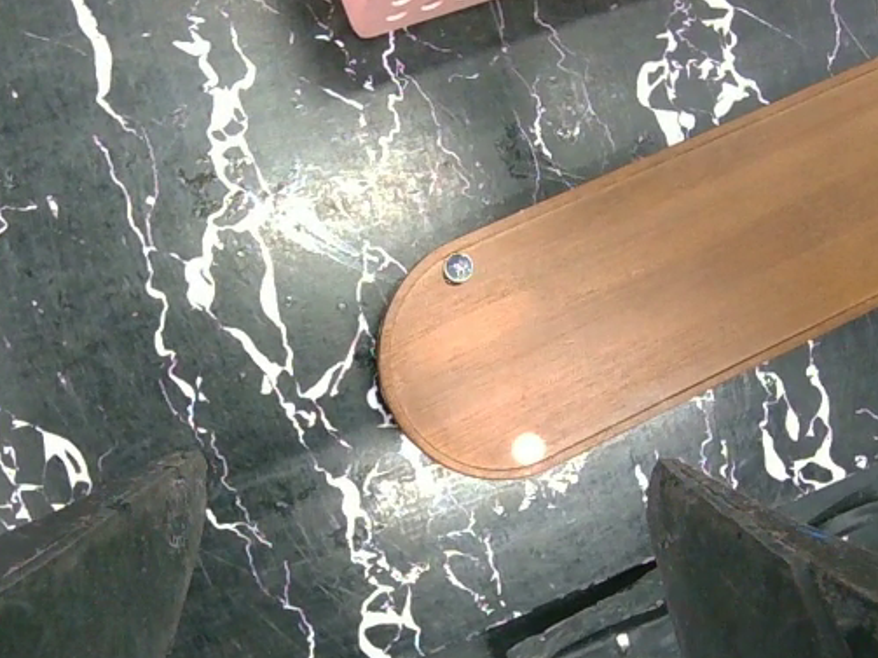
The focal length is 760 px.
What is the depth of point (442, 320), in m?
0.299
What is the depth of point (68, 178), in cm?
29.7
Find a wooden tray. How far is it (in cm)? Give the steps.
Pixel: (702, 281)
Endpoints: (649, 157), (748, 369)
Size in pixels = sqrt((748 - 649)^2 + (369 - 157)^2) = 234 px
True size ≈ 9.9 cm
Depth = focal length * true size / size in pixels = 760 * 9.9 / 234 = 32.2 cm
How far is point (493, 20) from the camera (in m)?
0.322
